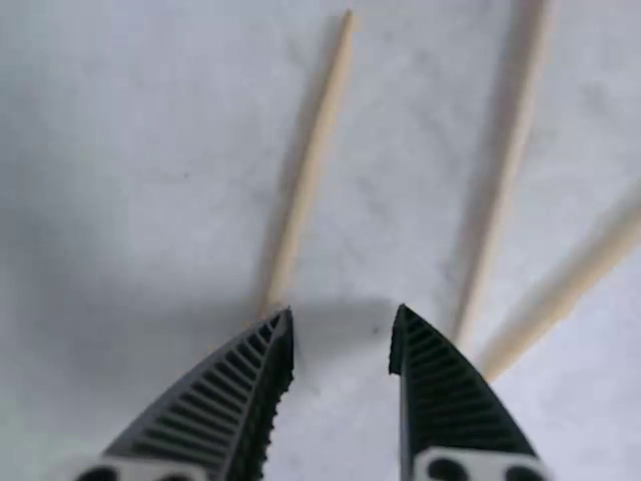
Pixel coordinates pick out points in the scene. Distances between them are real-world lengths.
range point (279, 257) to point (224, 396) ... 5.4 centimetres.
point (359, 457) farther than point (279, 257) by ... 3.0 centimetres.
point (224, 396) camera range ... 9.5 centimetres.
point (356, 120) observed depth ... 12.5 centimetres.
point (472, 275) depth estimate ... 14.2 centimetres.
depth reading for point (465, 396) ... 9.5 centimetres.
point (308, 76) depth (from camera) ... 12.3 centimetres.
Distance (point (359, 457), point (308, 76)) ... 13.7 centimetres.
